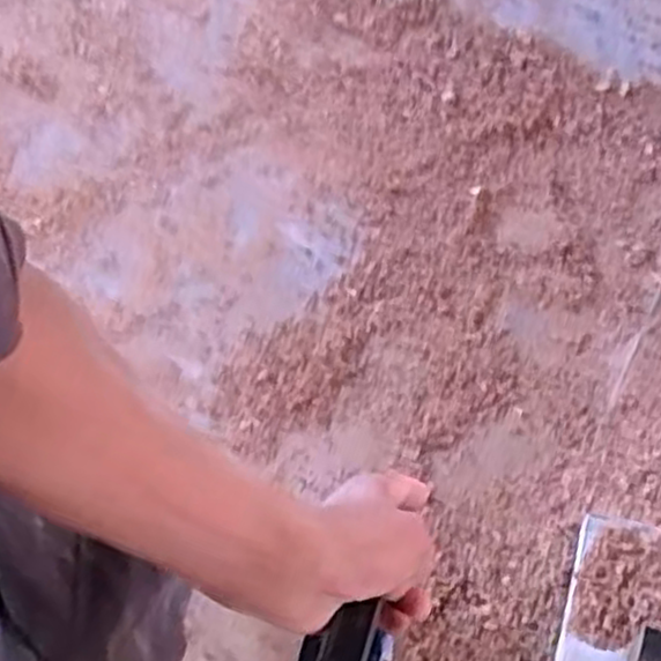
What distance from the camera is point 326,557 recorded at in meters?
0.448

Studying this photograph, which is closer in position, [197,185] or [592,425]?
[592,425]

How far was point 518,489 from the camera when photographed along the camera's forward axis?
135.2 centimetres

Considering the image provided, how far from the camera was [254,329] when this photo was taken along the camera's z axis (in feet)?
5.019

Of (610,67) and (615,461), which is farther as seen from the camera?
(610,67)

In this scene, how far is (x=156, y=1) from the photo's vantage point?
1870 millimetres

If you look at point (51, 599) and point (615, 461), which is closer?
point (51, 599)

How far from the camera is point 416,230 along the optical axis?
1.554 meters

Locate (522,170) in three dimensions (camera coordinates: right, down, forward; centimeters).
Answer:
(34.8, -28.4, 157.9)

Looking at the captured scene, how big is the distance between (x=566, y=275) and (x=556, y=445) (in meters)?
0.305

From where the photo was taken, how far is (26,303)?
0.401m

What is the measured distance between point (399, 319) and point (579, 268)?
32.4cm

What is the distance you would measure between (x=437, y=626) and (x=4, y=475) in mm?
993

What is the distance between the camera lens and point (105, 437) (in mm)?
410

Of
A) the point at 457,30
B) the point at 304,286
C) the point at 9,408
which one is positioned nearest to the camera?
the point at 9,408

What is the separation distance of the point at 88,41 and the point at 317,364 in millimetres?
818

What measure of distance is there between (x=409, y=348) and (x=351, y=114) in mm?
489

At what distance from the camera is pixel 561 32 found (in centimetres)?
169.6

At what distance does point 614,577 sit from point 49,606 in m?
0.842

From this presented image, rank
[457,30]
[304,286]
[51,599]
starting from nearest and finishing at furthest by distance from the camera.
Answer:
[51,599]
[304,286]
[457,30]

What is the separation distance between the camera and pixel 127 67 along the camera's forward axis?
1.788 m

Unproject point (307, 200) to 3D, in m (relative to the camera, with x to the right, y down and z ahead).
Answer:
(-0.034, -0.224, 1.599)

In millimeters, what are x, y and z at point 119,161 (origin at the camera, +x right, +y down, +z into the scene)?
(-381, -306, 1737)
